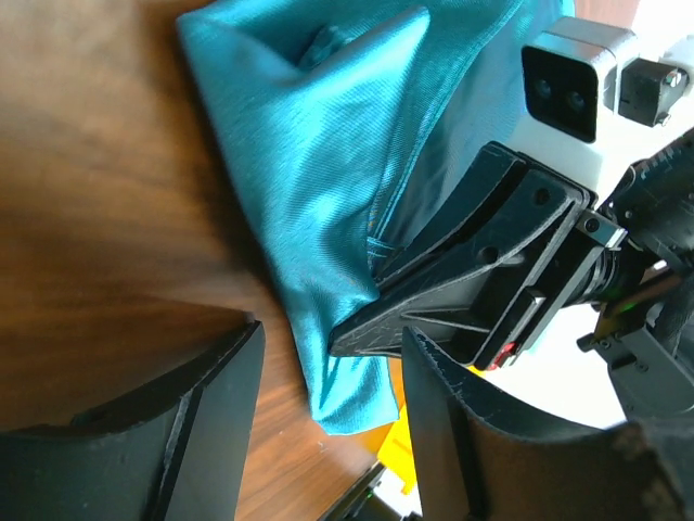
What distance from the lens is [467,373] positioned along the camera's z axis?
0.10m

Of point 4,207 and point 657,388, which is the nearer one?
point 4,207

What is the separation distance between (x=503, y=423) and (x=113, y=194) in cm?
8.4

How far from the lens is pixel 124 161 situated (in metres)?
0.08

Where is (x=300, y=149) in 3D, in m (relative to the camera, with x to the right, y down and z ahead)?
(-0.013, -0.028, 0.102)

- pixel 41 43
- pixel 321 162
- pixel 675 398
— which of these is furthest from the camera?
pixel 675 398

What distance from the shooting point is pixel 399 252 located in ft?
0.66

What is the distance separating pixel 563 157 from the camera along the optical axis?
7.65 inches

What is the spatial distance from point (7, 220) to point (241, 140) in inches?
1.75

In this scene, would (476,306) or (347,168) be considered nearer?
(347,168)

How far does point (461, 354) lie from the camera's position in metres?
0.22

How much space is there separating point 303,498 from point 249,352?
10.69 inches

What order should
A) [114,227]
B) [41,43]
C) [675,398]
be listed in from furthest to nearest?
[675,398]
[114,227]
[41,43]

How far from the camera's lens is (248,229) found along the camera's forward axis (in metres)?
0.12

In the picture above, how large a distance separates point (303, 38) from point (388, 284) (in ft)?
0.37

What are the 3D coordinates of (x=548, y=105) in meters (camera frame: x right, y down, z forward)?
(0.089, -0.072, 0.192)

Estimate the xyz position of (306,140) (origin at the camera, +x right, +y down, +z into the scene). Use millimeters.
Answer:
(-11, -30, 101)

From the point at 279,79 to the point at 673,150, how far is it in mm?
217

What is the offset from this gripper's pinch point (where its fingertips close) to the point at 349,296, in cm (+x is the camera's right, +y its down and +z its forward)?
(0.6, -1.1, 2.0)

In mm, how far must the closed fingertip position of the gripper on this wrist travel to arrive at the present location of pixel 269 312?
25

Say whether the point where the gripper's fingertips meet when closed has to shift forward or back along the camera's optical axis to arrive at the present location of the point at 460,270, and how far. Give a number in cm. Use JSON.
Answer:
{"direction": "forward", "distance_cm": 3.5}

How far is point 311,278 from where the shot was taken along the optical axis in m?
0.15

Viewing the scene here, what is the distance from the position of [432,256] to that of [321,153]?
0.10m

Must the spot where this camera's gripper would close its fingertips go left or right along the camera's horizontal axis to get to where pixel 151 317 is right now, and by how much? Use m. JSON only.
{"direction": "left", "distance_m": 0.044}

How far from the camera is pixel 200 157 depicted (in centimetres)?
9.6

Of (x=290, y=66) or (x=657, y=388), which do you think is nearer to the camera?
(x=290, y=66)

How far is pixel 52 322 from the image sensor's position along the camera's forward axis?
8.6cm
